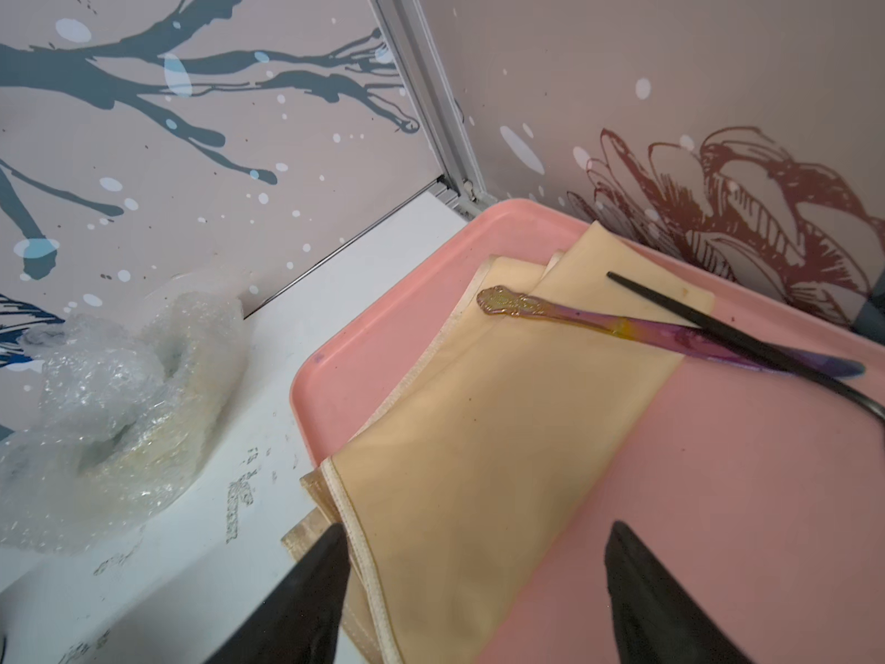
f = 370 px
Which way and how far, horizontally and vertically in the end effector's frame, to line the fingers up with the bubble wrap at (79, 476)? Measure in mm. 269mm left, 107mm down.
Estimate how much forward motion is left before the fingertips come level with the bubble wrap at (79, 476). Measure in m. Approx. 0.118m.
